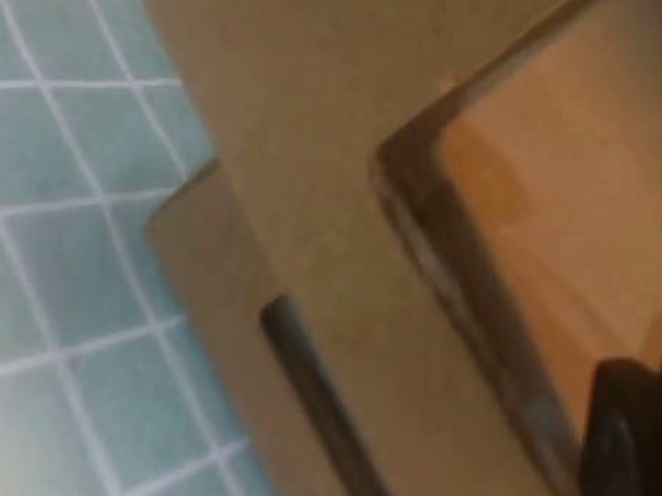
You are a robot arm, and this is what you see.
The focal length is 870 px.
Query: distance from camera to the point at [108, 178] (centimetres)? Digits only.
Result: 30.1
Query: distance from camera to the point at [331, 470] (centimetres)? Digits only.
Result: 26.4
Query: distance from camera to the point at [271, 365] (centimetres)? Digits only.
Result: 27.5
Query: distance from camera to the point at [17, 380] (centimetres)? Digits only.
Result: 24.6
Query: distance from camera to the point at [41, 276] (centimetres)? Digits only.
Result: 26.6
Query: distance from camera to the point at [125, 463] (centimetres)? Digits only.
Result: 25.7
